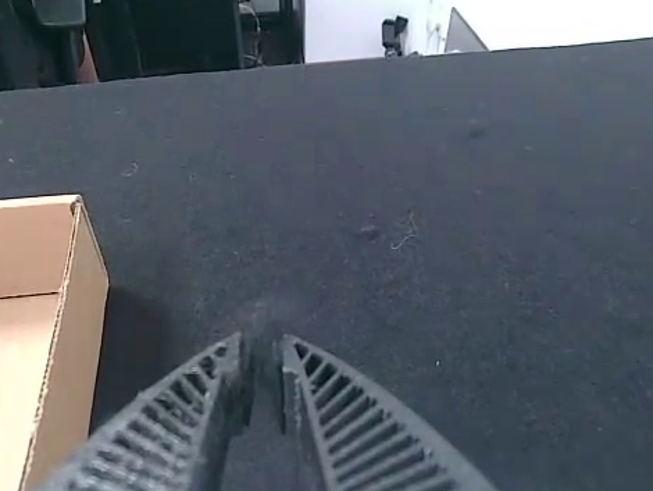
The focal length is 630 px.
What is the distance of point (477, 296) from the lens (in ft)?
0.882

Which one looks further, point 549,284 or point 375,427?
point 549,284

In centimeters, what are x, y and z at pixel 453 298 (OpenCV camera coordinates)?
(5.4, 2.2, 26.9)

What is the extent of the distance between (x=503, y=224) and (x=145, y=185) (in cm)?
18.0

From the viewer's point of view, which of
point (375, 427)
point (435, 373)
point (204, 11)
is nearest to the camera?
point (375, 427)

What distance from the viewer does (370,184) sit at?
0.321 m

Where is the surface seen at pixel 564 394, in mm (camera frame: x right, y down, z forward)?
(87, 55, 236)

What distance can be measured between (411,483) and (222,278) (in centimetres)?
19.8

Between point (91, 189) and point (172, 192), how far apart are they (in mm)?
43

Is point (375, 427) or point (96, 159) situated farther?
point (96, 159)

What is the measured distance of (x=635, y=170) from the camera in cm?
32.3

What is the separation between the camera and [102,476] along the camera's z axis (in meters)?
0.090

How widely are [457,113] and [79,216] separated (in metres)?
0.221

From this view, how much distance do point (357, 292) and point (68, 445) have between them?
0.418 ft

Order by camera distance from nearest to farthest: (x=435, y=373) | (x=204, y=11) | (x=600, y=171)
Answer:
(x=435, y=373) → (x=600, y=171) → (x=204, y=11)

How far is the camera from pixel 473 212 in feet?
1.002

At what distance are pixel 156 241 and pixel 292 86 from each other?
0.468ft

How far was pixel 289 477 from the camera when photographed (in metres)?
0.215

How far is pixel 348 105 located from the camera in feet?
1.215

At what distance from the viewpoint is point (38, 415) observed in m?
0.175

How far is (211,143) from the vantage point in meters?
0.349

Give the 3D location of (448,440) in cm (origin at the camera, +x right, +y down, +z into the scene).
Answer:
(4.3, 6.9, 22.4)
